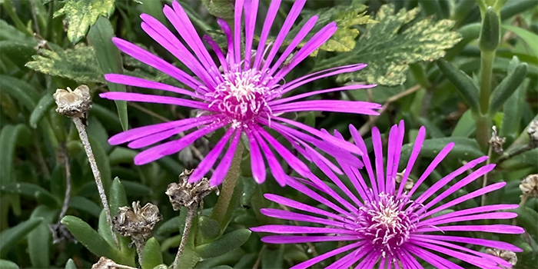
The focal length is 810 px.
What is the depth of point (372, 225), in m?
0.141
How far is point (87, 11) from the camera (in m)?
0.136
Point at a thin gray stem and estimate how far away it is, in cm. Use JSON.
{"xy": [95, 172], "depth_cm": 13.1}
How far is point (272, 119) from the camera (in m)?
0.133
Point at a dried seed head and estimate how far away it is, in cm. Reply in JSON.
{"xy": [188, 190], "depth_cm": 12.4}
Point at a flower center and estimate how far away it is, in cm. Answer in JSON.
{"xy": [244, 95], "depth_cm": 13.3}
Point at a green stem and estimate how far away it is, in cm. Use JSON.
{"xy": [228, 187], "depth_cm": 13.1}
